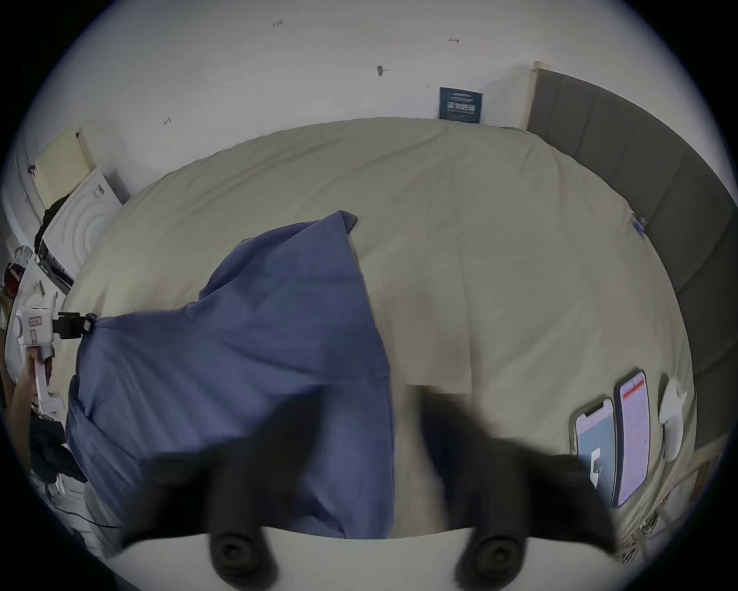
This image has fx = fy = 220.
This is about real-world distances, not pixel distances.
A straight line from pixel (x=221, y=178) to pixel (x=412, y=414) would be 58.9 cm long.
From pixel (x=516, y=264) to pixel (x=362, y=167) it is 27.6 cm.
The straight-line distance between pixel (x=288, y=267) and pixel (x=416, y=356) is 17.5 cm.
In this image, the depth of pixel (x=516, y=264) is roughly 20.4 cm.
